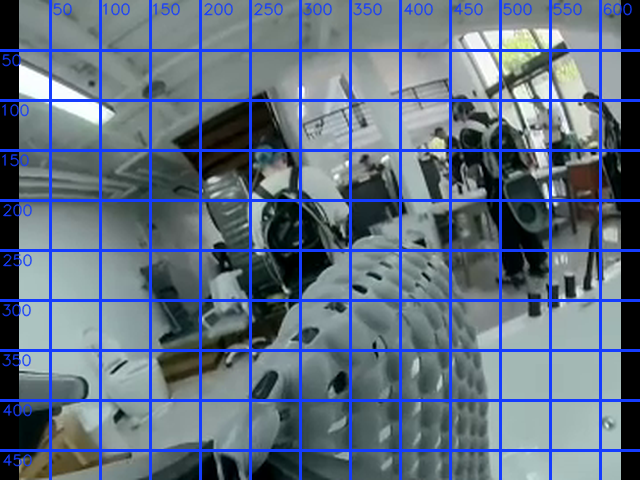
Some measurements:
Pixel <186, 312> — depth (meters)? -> 3.60 m
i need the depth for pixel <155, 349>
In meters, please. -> 2.86 m
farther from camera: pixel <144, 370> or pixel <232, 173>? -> Pixel <232, 173>
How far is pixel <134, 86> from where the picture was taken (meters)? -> 1.83 m
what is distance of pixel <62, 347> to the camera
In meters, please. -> 1.58 m
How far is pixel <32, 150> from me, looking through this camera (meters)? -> 1.71 m
